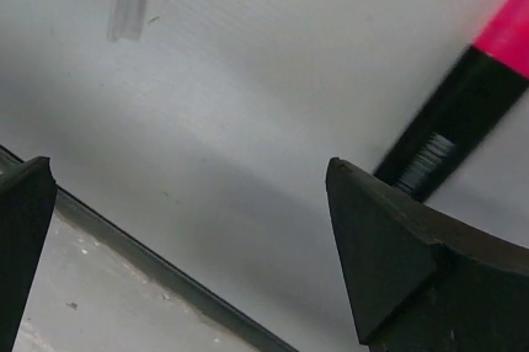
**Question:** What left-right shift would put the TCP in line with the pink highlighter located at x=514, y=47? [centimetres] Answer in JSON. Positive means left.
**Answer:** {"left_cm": -11.9}

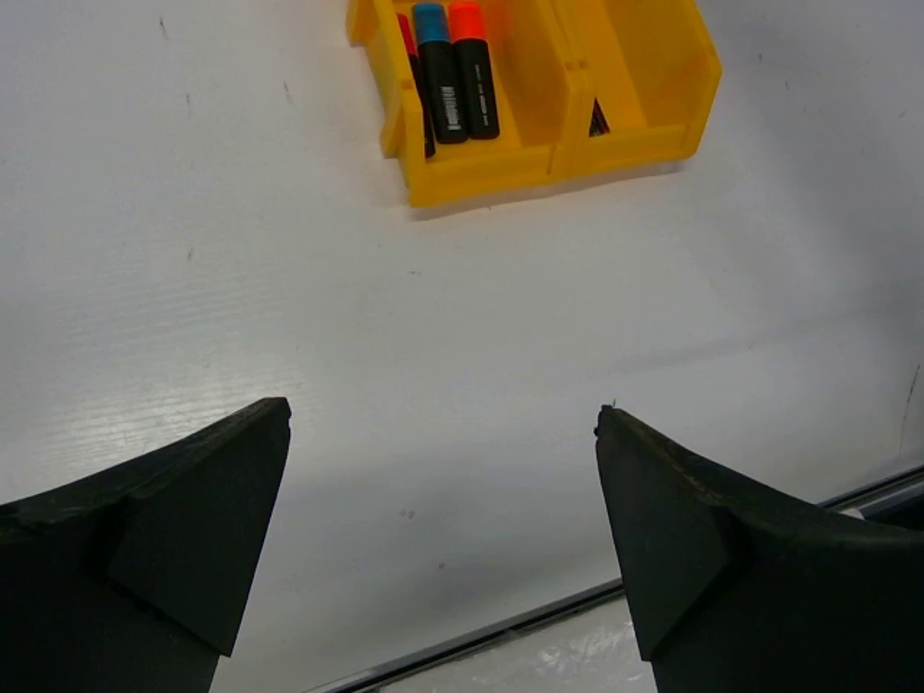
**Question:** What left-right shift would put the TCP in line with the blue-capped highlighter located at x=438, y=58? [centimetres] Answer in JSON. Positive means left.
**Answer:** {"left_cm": 1.4}

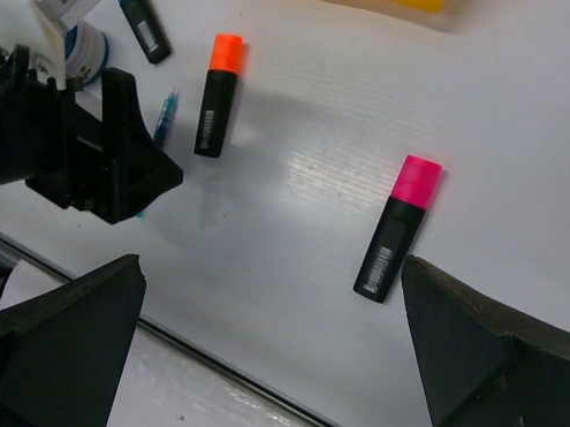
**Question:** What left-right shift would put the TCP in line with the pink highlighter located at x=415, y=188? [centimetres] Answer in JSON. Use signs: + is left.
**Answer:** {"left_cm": -9.2}

